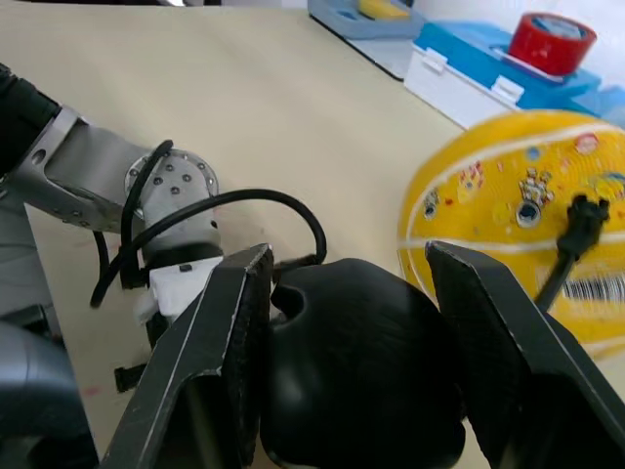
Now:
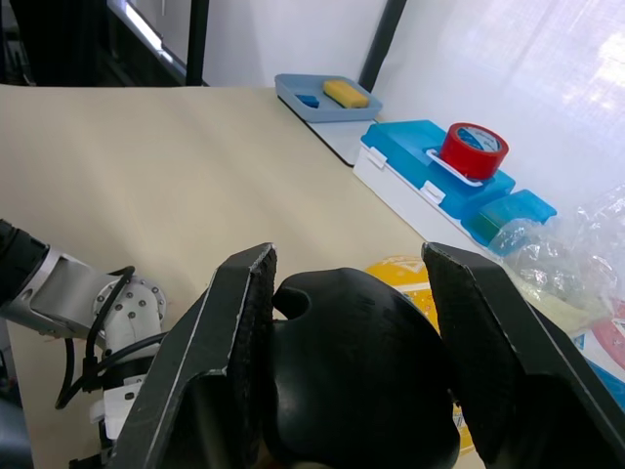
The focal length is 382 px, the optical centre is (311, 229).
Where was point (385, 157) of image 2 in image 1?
[445, 58]
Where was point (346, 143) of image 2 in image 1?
[391, 58]
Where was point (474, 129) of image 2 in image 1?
[549, 19]
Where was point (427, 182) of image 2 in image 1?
[499, 77]
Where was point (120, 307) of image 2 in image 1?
[159, 181]
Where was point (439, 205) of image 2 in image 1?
[517, 103]
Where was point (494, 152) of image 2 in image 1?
[580, 40]
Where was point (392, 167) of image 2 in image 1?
[454, 68]
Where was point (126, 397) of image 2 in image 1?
[181, 269]
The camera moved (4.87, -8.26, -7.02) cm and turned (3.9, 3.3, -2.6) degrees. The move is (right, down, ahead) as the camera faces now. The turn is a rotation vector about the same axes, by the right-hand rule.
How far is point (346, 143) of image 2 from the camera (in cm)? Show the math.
In image 1: (391, 58)
Lens distortion: small
Without the rotation = (391, 58) rotated by (-3.9, -3.3, 2.6) degrees = (373, 93)
Parallax in y = 93 − 143 = -50 px
Pixels from centre = 93 − 229 = -136 px
Depth = (focal length × move down − pixels from centre × move ahead) ÷ parallax = (382 × (-8.26) − (-136) × (-7.02)) ÷ (-50) = (-3155.32 − 954.72) ÷ (-50) = -4110.04 ÷ (-50) = 82.2 cm
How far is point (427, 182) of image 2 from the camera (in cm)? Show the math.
In image 1: (499, 77)
Lens distortion: small
Without the rotation = (499, 77) rotated by (-3.9, -3.3, 2.6) degrees = (474, 118)
Parallax in y = 118 − 182 = -64 px
Pixels from centre = 118 − 229 = -111 px
Depth = (focal length × move down − pixels from centre × move ahead) ÷ parallax = (382 × (-8.26) − (-111) × (-7.02)) ÷ (-64) = (-3155.32 − 779.22) ÷ (-64) = -3934.54 ÷ (-64) = 61.5 cm
